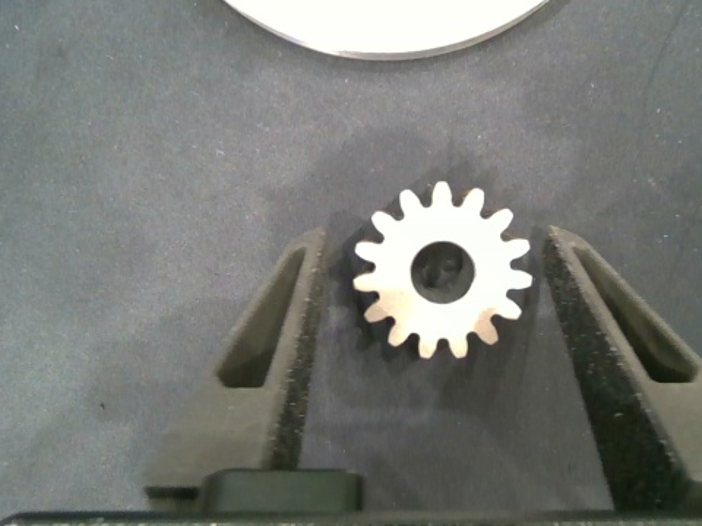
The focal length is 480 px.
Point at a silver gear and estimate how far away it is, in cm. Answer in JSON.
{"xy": [438, 224], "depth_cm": 11.1}
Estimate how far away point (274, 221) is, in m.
0.134
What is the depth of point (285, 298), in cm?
9.7
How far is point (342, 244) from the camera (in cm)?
13.5
